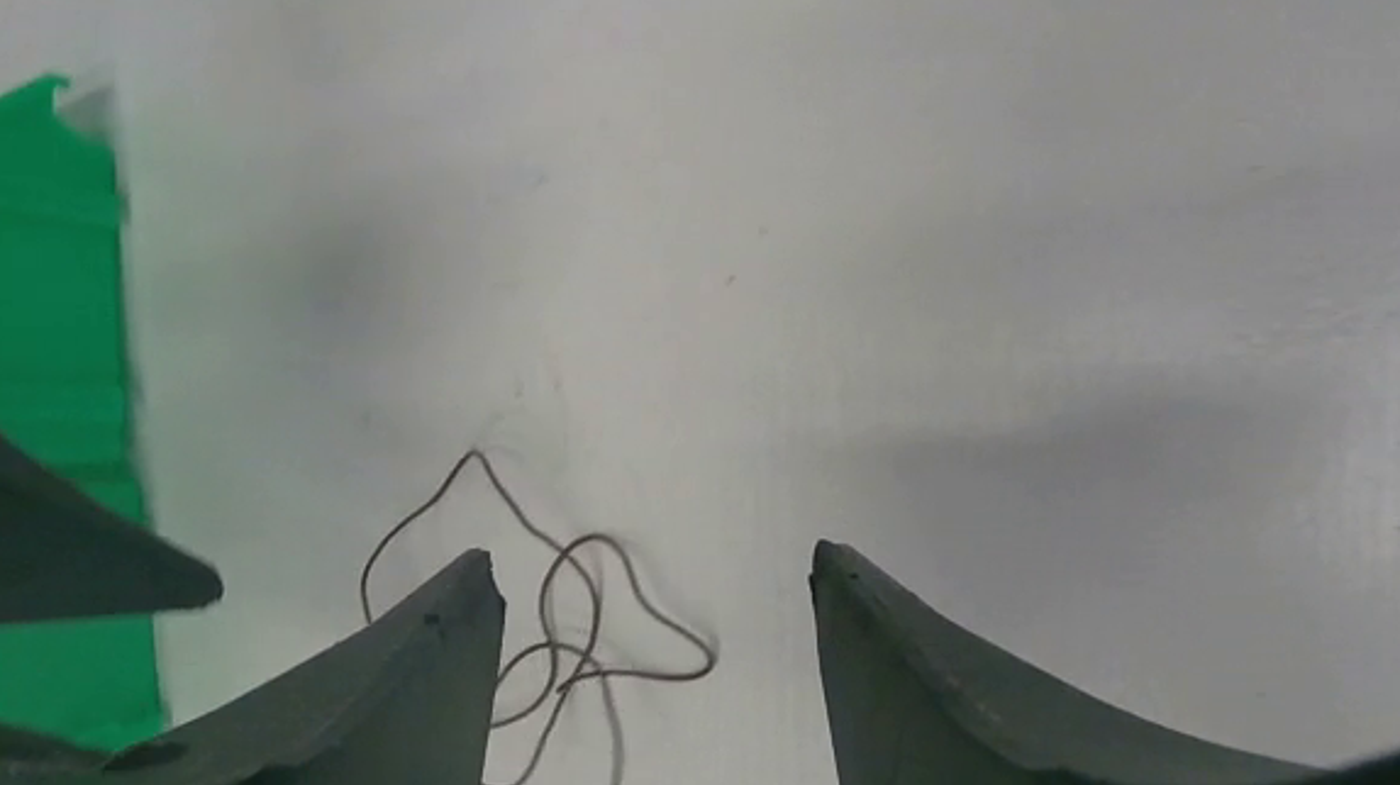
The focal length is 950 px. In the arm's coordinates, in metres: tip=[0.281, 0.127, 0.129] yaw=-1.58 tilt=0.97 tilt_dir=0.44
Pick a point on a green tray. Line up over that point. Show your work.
Green tray: pixel (13, 291)
Spot straight below the gripper: (905, 501)
Offset right in the picture ≈ -0.366 m
Offset up in the picture ≈ 0.076 m
Picture right, in the arm's axes = (cos(yaw), sin(yaw)) = (cos(-1.58), sin(-1.58)) = (-0.009, -1.000)
Picture up, in the arm's axes = (-sin(yaw), cos(yaw)) = (1.000, -0.009)
Move = offset right × picture right + offset up × picture up = -0.366 × (-0.009, -1.000) + 0.076 × (1.000, -0.009) = (0.079, 0.365) m
Goal = tip + move = (0.281, 0.127) + (0.079, 0.365) = (0.360, 0.492) m
Length of the move = √(0.079² + 0.365²) = 0.373 m
Lined up already (within 0.02 m)? 0.373 ≥ 0.02, so no
